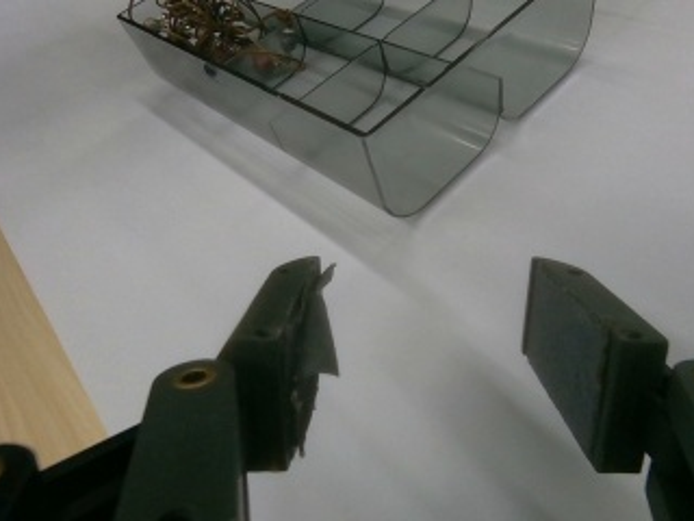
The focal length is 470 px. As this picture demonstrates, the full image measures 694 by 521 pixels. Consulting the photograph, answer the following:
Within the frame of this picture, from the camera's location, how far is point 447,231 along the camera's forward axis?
16.2 centimetres

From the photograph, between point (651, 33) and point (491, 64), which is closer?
point (491, 64)

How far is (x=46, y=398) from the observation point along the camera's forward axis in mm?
171

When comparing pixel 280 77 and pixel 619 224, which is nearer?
pixel 619 224

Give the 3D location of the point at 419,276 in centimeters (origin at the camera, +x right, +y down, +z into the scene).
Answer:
(2.4, 0.5, 15.4)

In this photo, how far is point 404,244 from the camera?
0.536 ft

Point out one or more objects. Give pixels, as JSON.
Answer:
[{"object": "box", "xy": [389, 98]}]

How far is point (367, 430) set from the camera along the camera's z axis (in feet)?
0.427

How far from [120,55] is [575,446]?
34.4cm

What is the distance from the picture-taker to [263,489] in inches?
5.07

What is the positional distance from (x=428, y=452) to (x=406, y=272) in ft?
0.189

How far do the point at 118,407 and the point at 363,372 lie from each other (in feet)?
0.265

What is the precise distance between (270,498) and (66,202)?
0.179 meters

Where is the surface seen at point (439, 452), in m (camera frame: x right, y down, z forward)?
(0.024, 0.050, 0.122)

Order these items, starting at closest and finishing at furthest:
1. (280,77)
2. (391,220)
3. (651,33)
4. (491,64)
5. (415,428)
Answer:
(415,428) < (491,64) < (391,220) < (651,33) < (280,77)

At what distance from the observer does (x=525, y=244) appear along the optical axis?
150 millimetres

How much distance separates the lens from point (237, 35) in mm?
236

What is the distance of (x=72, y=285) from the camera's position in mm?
197
